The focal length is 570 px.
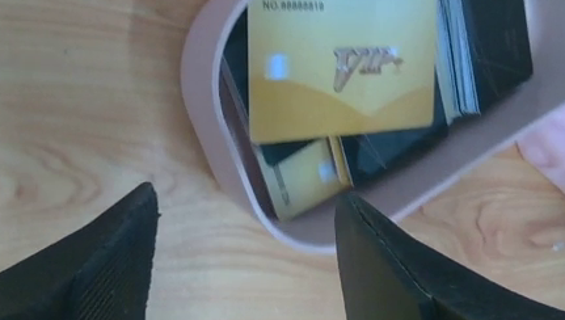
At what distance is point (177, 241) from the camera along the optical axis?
0.731 feet

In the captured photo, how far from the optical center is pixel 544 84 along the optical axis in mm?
268

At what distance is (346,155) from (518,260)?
157 millimetres

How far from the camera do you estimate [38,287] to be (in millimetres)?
81

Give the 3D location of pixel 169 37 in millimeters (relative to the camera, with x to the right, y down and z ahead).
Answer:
(-42, -45, 205)

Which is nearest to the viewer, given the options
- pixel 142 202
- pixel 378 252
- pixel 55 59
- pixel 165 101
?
pixel 378 252

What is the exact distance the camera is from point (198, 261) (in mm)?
229

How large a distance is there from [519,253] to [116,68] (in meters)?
0.242

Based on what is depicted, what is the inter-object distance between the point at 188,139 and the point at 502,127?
133 millimetres

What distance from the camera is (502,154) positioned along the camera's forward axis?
0.987 ft

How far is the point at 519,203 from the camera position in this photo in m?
0.314

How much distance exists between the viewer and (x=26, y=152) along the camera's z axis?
0.189 m

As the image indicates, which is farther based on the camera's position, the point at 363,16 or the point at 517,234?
the point at 517,234

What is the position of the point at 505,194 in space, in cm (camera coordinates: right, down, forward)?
(11.7, 1.8, 30.7)

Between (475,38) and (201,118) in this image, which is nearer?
(201,118)

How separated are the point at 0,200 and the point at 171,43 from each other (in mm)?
81

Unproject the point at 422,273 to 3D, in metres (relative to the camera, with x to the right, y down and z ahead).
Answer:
(0.022, 0.018, 0.092)

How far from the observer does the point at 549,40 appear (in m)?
0.274

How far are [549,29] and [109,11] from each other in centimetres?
20.5

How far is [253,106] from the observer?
0.638 feet

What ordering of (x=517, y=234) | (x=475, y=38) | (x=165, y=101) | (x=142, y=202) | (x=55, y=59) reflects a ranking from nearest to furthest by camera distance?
(x=142, y=202)
(x=55, y=59)
(x=165, y=101)
(x=475, y=38)
(x=517, y=234)

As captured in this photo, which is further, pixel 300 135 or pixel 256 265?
pixel 256 265

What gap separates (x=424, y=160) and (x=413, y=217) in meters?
0.050
